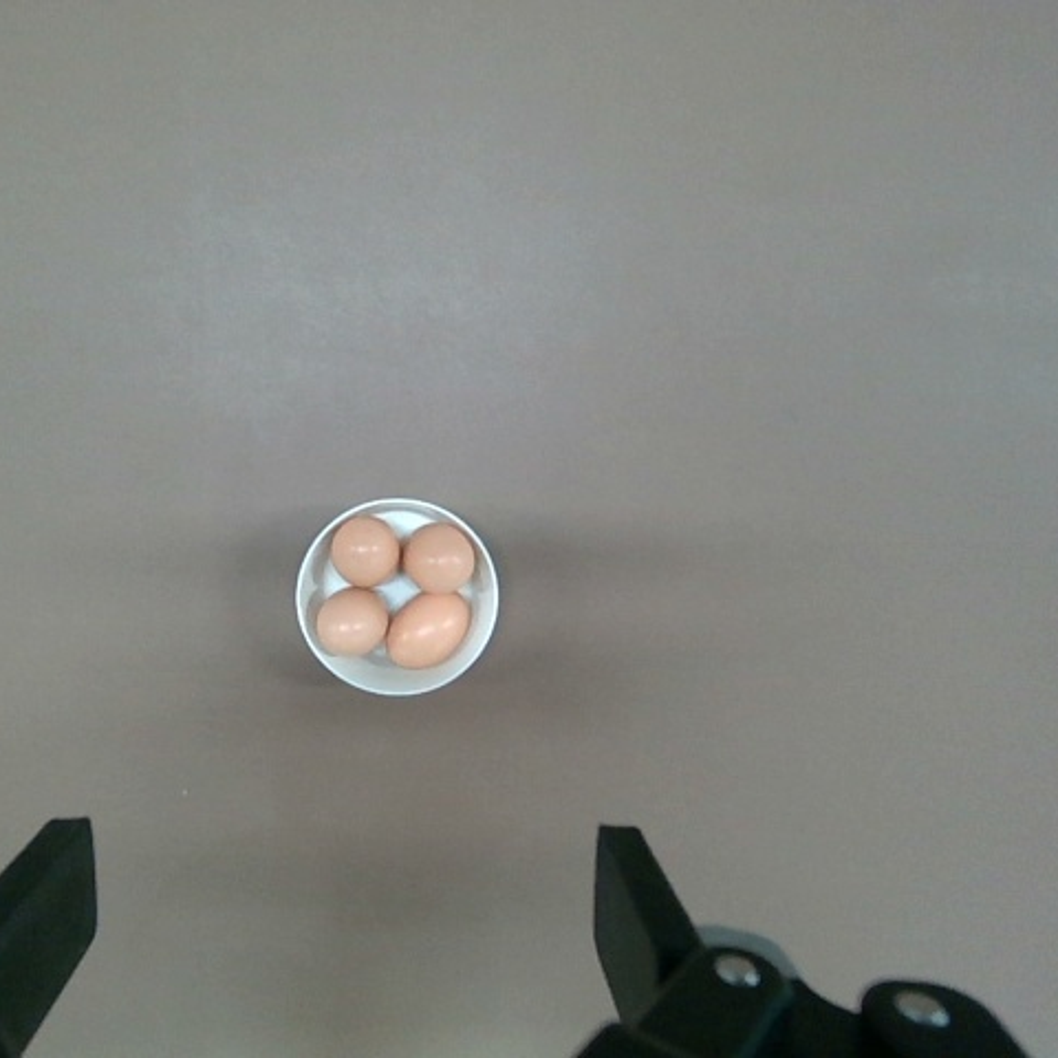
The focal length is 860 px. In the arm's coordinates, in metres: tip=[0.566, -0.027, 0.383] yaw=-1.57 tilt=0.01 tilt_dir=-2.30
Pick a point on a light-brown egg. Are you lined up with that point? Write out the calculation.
Light-brown egg: pixel (366, 545)
Where the gripper would land: (379, 563)
Gap right in the picture ≈ -0.008 m
Gap up in the picture ≈ 0.011 m
Picture right, in the arm's axes = (cos(yaw), sin(yaw)) = (cos(-1.57), sin(-1.57)) = (0.001, -1.000)
Picture up, in the arm's axes = (-sin(yaw), cos(yaw)) = (1.000, 0.001)
Move = gap right × picture right + gap up × picture up = -0.008 × (0.001, -1.000) + 0.011 × (1.000, 0.001) = (0.011, 0.008) m
New position = tip + move = (0.566, -0.027) + (0.011, 0.008) = (0.577, -0.019) m
Length of the move = √(0.011² + 0.008²) = 0.014 m
Lined up (within 0.02 m)? 0.014 < 0.02, so yes
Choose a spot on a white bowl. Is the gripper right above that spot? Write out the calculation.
White bowl: pixel (371, 673)
Where the gripper would land: (379, 563)
Gap right in the picture ≈ -0.007 m
Gap up in the picture ≈ -0.070 m
Picture right, in the arm's axes = (cos(yaw), sin(yaw)) = (cos(-1.57), sin(-1.57)) = (0.001, -1.000)
Picture up, in the arm's axes = (-sin(yaw), cos(yaw)) = (1.000, 0.001)
Move = gap right × picture right + gap up × picture up = -0.007 × (0.001, -1.000) + (-0.070) × (1.000, 0.001) = (-0.070, 0.007) m
New position = tip + move = (0.566, -0.027) + (-0.070, 0.007) = (0.496, -0.020) m
Length of the move = √((-0.070)² + 0.007²) = 0.070 m
Lined up (within 0.02 m)? 0.070 ≥ 0.02, so no
